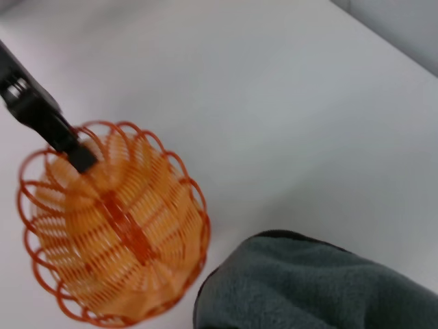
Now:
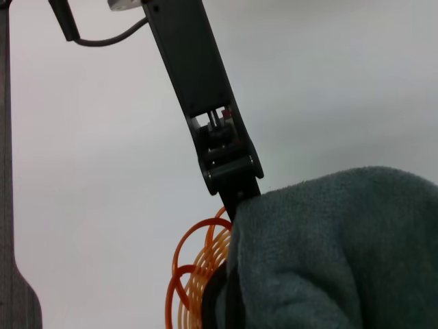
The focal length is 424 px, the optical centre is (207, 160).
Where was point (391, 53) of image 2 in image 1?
[183, 14]
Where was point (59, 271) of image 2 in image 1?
out of view
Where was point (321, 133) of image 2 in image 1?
[151, 84]
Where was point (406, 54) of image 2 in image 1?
[193, 12]
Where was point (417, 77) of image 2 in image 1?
[204, 25]
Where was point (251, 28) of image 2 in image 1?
[80, 28]
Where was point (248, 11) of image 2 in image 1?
[74, 17]
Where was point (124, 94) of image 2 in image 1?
out of view
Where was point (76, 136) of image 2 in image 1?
out of view
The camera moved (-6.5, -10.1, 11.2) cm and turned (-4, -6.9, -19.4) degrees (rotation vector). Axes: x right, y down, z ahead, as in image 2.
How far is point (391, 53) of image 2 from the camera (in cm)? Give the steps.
Match in image 1: (183, 14)
Lens distortion: small
Corrected for the turn = (183, 14) rotated by (4, 6.9, 19.4) degrees = (290, -12)
Disparity in x = 290 - 391 = -101 px
Pixels from centre = 290 - 207 = 83 px
Depth = (focal length · move right - pixels from centre · move ahead) / disparity = (424 · (-6.5) - 83 · 11.2) / (-101) = (-2756 - 929.6) / (-101) = -3685.6 / (-101) = 36.5 cm
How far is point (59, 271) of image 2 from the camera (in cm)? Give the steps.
Match in image 1: out of view, so can't triangulate
Estimated depth ≈ 35.6 cm
